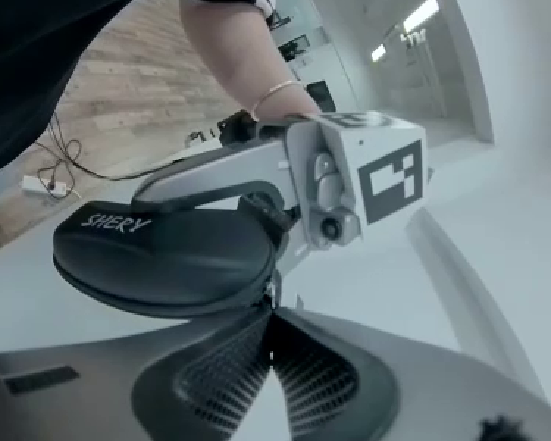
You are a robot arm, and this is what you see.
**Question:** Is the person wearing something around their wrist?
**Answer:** Yes, there is a thin band around the wrist.

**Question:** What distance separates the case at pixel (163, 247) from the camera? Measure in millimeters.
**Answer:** 103mm

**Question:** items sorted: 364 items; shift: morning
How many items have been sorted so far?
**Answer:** 364 items

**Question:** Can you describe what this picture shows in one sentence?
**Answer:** A wide-angle close-up shows gripper fingers with ridged pads near a black case marked SHERY on a white surface, with a grey and white device bearing a black-and-white square marker and a person's arm behind it.

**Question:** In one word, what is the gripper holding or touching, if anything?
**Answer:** Unclear

